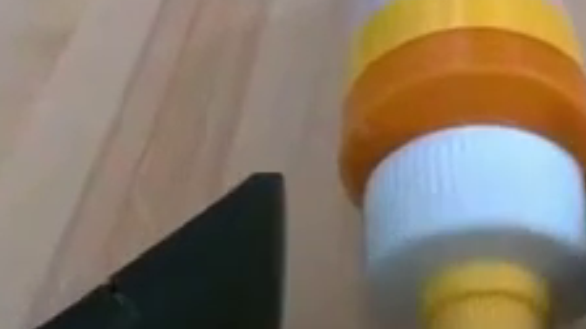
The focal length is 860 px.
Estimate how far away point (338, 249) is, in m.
0.129
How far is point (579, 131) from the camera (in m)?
0.100
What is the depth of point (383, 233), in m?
0.093
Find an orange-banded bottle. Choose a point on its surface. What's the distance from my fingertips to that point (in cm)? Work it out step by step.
Where the fingertips would meet: at (454, 219), depth ≈ 10.9 cm
Orange-banded bottle: at (469, 147), depth ≈ 9.4 cm
Ahead = object depth - fingertip depth = 9.4 - 10.9 = -1.5 cm
Right of the fingertips ≈ 0.0 cm
Down from the fingertips ≈ -1.0 cm
Total distance = sqrt(ahead^2 + right^2 + down^2) = sqrt((-1.5)^2 + 0.0^2 + (-1.0)^2) = 1.8 cm
